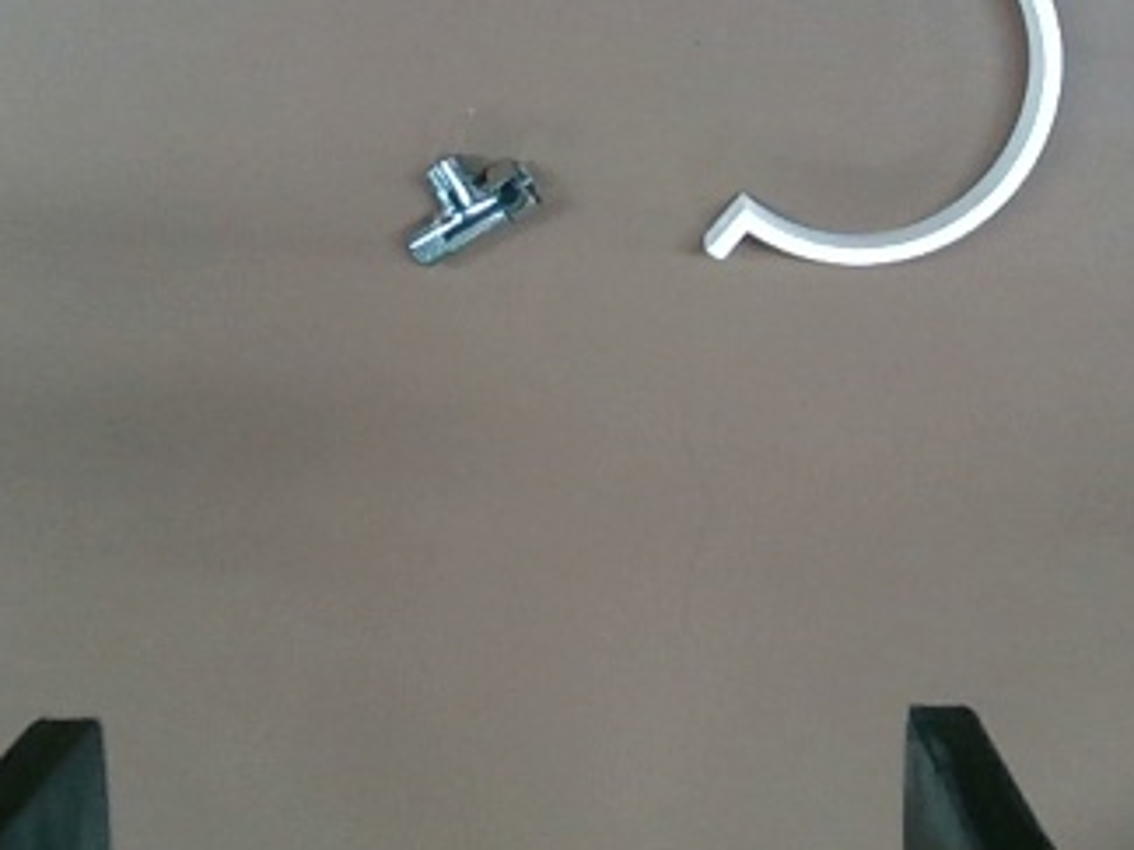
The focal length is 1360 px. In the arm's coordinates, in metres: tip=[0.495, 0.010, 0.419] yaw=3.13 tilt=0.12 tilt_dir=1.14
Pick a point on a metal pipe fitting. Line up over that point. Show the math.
Metal pipe fitting: at (474, 204)
Where the gripper would land: (622, 182)
Error right in the picture ≈ -0.062 m
Error up in the picture ≈ -0.006 m
Picture right, in the arm's axes = (cos(yaw), sin(yaw)) = (cos(3.13), sin(3.13)) = (-1.000, 0.012)
Picture up, in the arm's axes = (-sin(yaw), cos(yaw)) = (-0.012, -1.000)
Move = error right × picture right + error up × picture up = -0.062 × (-1.000, 0.012) + (-0.006) × (-0.012, -1.000) = (0.062, 0.005) m
Target = tip + move = (0.495, 0.010) + (0.062, 0.005) = (0.557, 0.015) m
Length of the move = √(0.062² + 0.005²) = 0.062 m
Lined up already (within 0.02 m)? 0.062 ≥ 0.02, so no
